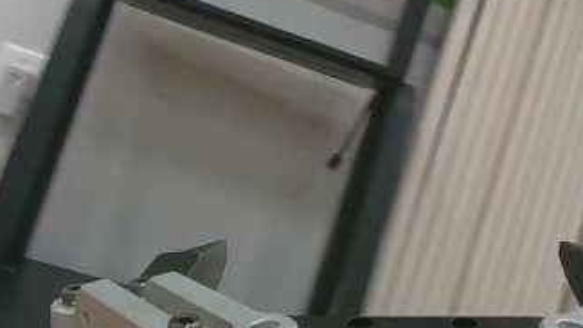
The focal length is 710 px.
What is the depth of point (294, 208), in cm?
137.5
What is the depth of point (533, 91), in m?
1.331
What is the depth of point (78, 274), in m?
1.224
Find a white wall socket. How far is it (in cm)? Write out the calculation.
Position in the image: (15, 74)
Opposite edges: (2, 114), (23, 49)
Span in pixels = √((23 - 2)² + (114 - 49)²) = 68 px
Physical span ≈ 12.0 cm
Distance = focal length · physical span / span in pixels = 710 · 12.0 / 68 = 125.3 cm
